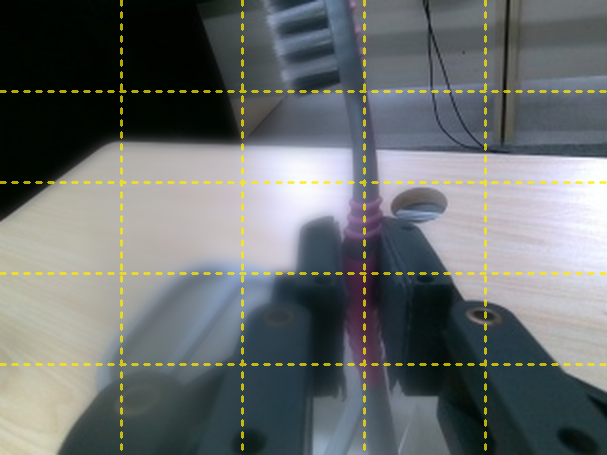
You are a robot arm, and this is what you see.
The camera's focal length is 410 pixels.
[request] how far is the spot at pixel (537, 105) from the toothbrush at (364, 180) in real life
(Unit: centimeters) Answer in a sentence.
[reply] I'd say 168.4 centimetres.
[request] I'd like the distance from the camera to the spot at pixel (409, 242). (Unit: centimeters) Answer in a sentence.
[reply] The camera is 9.1 centimetres from the spot at pixel (409, 242).
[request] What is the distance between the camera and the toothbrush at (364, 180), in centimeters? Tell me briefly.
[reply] Somewhere near 9.4 centimetres.
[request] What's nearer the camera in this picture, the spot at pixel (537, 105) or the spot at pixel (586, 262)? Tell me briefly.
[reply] The spot at pixel (586, 262), it seems.
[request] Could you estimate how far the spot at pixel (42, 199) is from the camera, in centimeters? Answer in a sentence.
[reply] It's about 59.7 centimetres away.
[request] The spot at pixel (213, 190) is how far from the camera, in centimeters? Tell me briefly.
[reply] Estimated at 48.6 centimetres.
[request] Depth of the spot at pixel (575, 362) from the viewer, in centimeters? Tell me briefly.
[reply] 22.9 centimetres or so.
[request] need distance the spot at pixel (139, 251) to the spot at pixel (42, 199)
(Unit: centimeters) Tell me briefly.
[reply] Roughly 26.3 centimetres in a straight line.
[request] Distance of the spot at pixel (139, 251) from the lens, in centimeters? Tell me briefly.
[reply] Maybe 43.7 centimetres.
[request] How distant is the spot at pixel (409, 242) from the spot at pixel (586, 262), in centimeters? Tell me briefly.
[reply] Straight line: 25.3 centimetres.
